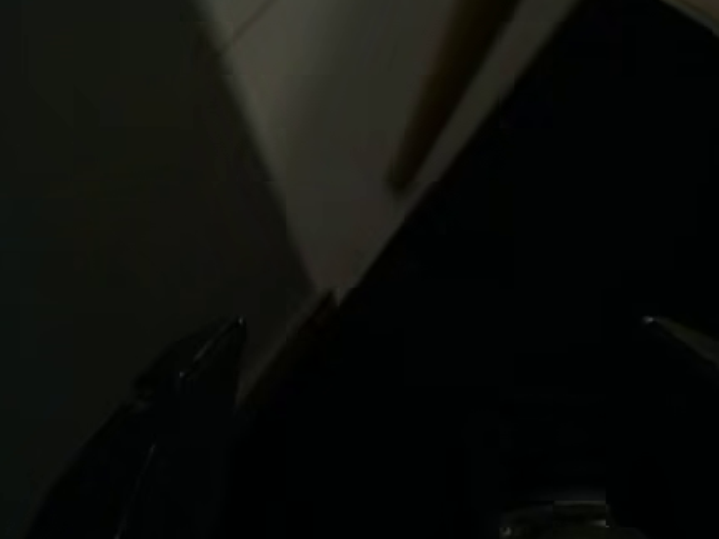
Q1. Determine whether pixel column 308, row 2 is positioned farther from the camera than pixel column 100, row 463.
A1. yes

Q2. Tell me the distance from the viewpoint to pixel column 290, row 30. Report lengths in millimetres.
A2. 830 mm

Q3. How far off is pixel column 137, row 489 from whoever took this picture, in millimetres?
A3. 71 mm

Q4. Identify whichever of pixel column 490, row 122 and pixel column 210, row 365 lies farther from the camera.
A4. pixel column 490, row 122

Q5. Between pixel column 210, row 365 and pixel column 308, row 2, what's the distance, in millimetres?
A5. 826 mm

